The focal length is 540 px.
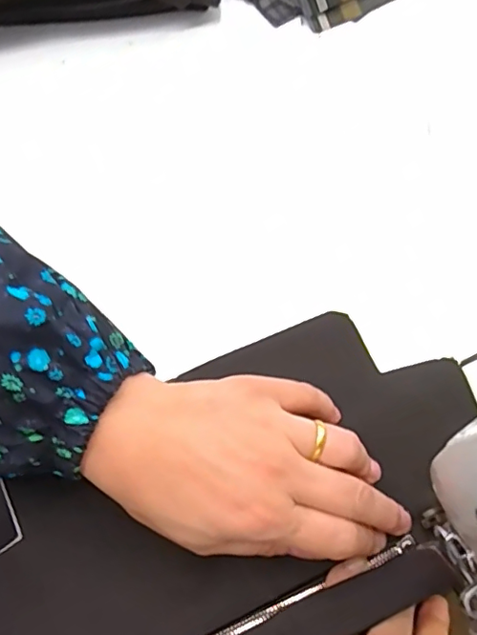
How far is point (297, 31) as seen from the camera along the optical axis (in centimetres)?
40.9

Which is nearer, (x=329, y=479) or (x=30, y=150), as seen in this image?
(x=329, y=479)

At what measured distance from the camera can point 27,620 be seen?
0.259m

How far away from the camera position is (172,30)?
0.402 m

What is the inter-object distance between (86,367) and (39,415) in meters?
0.030

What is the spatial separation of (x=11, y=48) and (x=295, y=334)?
28.1cm

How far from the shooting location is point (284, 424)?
9.93 inches

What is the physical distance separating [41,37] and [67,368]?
0.269 metres

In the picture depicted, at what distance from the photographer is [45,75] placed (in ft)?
1.314

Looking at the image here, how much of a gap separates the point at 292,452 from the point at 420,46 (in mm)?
341

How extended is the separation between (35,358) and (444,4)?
1.296 ft

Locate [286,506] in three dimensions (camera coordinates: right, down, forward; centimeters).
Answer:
(2.1, 8.7, 23.6)

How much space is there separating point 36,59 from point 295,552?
0.368 meters

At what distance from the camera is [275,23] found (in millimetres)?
408

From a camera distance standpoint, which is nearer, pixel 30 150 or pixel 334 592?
pixel 334 592

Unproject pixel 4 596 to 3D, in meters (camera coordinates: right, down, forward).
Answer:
(-0.123, 0.147, 0.264)

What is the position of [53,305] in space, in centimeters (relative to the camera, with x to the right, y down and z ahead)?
(-8.8, -0.4, 25.1)

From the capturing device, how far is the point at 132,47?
403 mm

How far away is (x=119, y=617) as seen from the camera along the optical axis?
10.05 inches

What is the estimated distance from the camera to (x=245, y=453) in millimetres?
241
